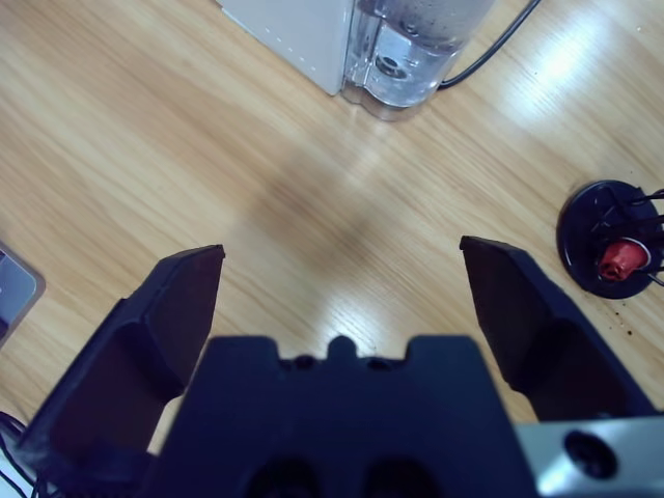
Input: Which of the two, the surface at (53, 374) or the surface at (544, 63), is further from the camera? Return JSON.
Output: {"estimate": "surface at (544, 63)"}
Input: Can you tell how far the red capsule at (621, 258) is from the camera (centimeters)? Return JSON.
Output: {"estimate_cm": 24.3}
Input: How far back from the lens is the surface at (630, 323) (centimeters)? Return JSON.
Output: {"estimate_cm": 28.6}
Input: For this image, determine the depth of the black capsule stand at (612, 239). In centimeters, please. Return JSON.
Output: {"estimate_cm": 25.5}
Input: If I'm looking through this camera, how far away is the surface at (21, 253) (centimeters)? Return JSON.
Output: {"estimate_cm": 24.3}
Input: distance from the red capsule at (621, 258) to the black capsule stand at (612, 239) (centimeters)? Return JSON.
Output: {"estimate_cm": 2.1}
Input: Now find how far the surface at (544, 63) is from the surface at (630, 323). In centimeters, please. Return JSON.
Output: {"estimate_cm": 26.1}
